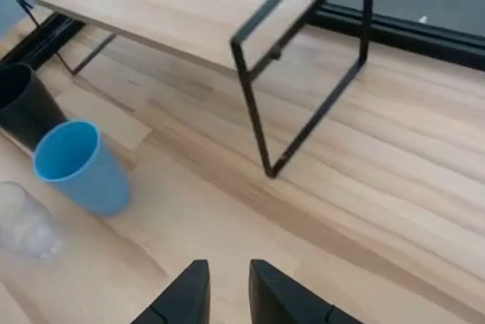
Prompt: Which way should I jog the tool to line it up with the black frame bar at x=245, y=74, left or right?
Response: Right

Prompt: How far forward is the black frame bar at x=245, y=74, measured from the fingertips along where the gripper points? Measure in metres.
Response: 0.228 metres

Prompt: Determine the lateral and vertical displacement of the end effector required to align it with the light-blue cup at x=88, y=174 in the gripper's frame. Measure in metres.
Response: 0.125 metres left, then 0.044 metres down

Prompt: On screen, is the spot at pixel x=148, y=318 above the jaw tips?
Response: No

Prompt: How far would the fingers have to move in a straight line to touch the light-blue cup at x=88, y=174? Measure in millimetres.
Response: 304 millimetres

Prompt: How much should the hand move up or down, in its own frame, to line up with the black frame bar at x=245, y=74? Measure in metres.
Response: 0.052 metres up

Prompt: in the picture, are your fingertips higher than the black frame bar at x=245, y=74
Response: No

